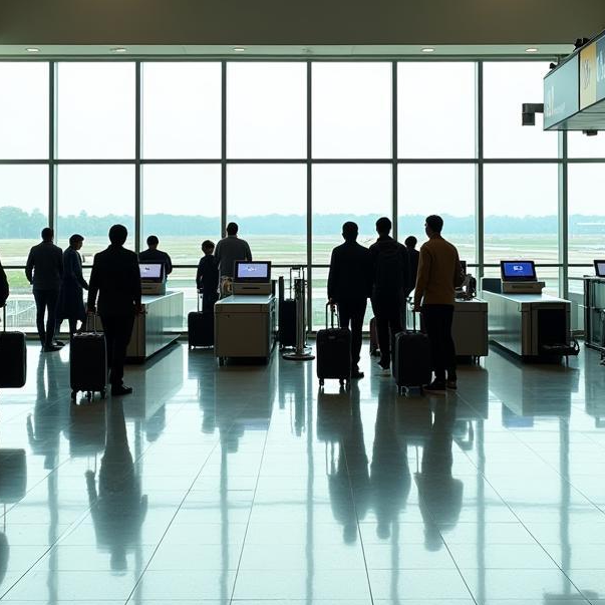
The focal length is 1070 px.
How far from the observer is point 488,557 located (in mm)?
5214

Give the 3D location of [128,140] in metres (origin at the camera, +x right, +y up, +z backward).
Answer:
(-2.89, 2.69, -17.68)

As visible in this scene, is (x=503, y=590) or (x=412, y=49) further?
(x=412, y=49)

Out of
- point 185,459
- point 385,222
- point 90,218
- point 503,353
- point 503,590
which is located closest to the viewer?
point 503,590

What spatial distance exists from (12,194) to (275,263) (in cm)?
454

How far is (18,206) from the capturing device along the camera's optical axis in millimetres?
17772

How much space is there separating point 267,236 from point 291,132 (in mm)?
1772

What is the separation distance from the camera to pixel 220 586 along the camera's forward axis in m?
4.76

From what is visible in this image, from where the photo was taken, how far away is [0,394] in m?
11.0

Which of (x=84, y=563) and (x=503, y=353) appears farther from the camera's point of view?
(x=503, y=353)

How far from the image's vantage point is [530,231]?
18.0 meters

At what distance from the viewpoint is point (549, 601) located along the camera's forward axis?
15.0 ft

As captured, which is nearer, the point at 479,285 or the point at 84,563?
the point at 84,563

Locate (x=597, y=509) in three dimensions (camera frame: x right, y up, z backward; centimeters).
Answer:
(166, -116, -616)

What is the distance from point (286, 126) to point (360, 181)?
60.4 inches

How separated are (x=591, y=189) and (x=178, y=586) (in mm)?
14519

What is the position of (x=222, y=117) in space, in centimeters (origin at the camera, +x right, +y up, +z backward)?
(-134, 307, -1769)

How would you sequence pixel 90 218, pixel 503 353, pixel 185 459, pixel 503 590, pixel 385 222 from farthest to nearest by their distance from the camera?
pixel 90 218, pixel 503 353, pixel 385 222, pixel 185 459, pixel 503 590

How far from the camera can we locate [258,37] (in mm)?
15165

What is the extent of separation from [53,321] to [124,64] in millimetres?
4918

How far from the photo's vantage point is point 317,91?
1767 cm

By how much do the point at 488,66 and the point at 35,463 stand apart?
12437mm

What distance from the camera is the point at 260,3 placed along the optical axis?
1511 cm
